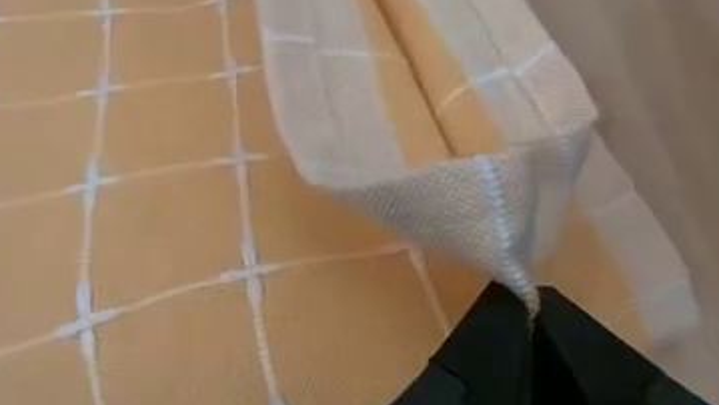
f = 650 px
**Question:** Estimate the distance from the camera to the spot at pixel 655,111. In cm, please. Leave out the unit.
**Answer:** 22.3

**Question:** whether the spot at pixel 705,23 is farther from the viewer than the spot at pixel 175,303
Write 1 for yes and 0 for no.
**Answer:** 1

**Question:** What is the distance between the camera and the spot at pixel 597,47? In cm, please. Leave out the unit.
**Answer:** 23.5

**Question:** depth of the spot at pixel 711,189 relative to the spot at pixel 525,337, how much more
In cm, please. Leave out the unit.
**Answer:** 12.9

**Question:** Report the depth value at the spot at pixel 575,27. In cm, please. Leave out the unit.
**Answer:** 23.9

